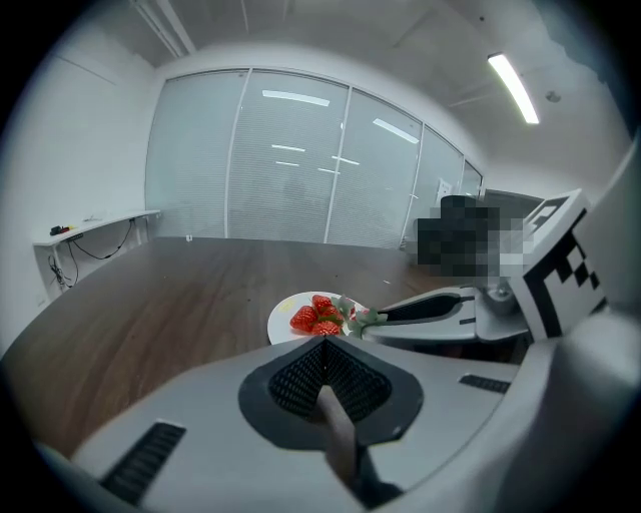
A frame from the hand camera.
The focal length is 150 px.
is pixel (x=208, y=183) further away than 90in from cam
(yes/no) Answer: No.
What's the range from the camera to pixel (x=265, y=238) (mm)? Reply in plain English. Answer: The range from the camera to pixel (x=265, y=238) is 1567mm.
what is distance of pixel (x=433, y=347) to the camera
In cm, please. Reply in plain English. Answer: In this image, the depth of pixel (x=433, y=347) is roughly 8.4cm.
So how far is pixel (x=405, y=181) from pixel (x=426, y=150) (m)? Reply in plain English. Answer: The Euclidean distance from pixel (x=405, y=181) to pixel (x=426, y=150) measures 0.608m.
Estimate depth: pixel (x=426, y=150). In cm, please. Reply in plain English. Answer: Relative to the camera, pixel (x=426, y=150) sits at a depth of 154.1cm.
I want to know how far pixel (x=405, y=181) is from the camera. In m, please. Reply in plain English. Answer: The depth of pixel (x=405, y=181) is 1.644m.
